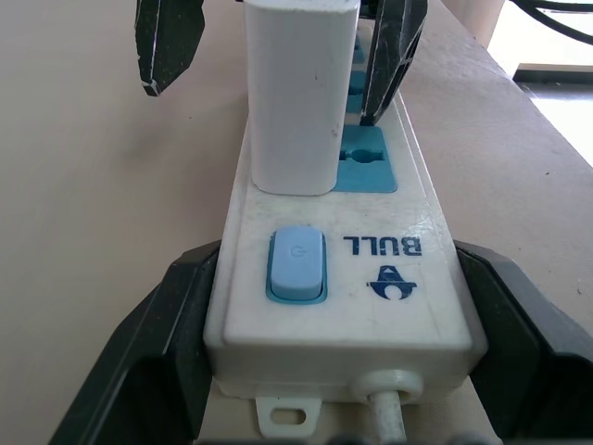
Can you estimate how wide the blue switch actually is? Roughly 1.3cm
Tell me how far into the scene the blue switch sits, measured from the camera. Roughly 7.8cm
